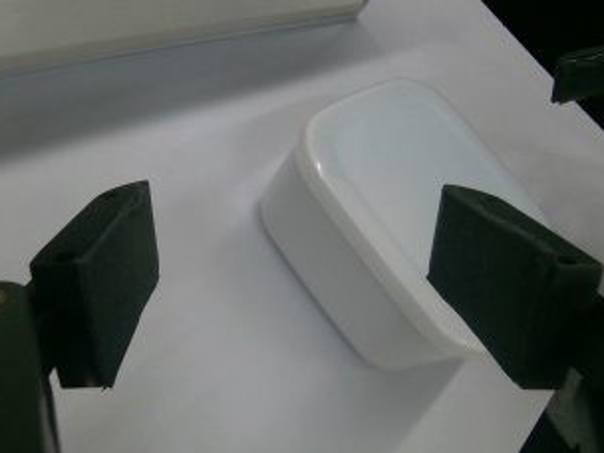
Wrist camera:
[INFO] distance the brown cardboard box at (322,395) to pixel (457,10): no brown cardboard box visible
